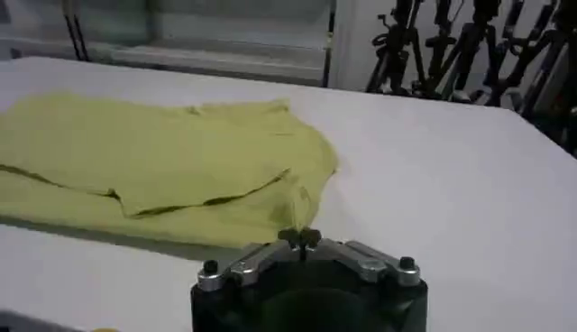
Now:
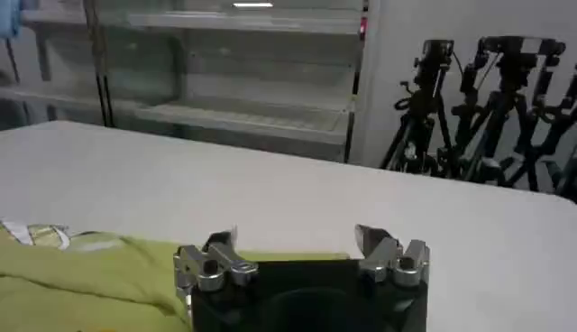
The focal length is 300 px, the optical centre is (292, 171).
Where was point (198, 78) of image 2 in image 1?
[174, 19]
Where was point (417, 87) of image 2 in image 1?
[394, 21]
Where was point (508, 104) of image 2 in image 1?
[480, 35]
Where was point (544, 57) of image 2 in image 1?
out of view
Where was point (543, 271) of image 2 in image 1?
[475, 157]
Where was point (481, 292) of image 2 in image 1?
[422, 171]
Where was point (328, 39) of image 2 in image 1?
out of view
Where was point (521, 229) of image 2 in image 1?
[466, 132]
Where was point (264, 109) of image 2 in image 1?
[243, 49]
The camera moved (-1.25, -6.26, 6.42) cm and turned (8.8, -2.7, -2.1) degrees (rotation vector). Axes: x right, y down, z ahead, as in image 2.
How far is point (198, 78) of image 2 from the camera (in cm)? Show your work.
Same point in image 1: (174, 19)
Lens distortion: small
With the camera's turn undone = (174, 19) rotated by (-8.8, 2.7, 2.1) degrees = (201, 71)
Disparity in y = 71 - 78 = -7 px, too small to triangulate
Estimated depth ≈ 151.4 cm
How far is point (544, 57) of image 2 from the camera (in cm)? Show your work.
Same point in image 1: out of view, so can't triangulate
Estimated depth ≈ 109.3 cm
